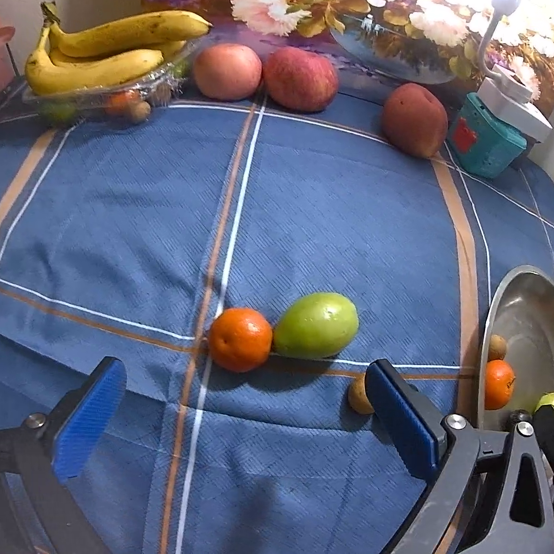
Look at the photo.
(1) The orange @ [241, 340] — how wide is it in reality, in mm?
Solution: approximately 36 mm
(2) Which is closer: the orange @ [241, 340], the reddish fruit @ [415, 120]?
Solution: the orange
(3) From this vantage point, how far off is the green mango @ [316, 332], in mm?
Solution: approximately 144 mm
